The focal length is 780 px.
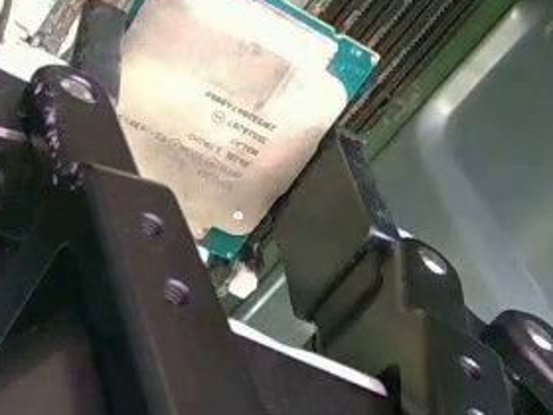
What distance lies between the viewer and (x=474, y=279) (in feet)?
0.690

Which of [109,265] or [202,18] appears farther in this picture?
[202,18]

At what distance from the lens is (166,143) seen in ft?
0.467

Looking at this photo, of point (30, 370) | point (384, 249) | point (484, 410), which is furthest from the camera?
point (384, 249)

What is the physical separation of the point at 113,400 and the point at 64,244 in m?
0.023

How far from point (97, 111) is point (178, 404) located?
0.051 metres

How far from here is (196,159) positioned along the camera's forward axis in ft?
0.477

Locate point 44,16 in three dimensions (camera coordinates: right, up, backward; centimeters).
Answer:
(-7.1, 5.8, -22.9)

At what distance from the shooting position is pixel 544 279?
0.635 ft

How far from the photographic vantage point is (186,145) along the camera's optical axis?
0.144 metres

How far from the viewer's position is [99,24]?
130 mm

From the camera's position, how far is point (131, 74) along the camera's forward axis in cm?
13.5

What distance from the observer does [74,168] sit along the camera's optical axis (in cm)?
8.9

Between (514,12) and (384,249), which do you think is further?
(514,12)

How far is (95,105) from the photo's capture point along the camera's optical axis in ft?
0.346

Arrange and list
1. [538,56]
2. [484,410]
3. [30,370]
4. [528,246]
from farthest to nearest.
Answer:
[538,56] > [528,246] > [484,410] > [30,370]

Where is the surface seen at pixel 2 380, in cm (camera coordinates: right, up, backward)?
(-2.4, -1.5, -6.7)

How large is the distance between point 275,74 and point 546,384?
0.215ft

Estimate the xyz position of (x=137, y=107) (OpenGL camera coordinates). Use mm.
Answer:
(-25, 18, -138)

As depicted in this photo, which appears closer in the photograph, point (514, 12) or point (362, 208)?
point (362, 208)

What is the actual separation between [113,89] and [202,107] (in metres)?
0.028

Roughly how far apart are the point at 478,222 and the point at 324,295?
0.099 meters
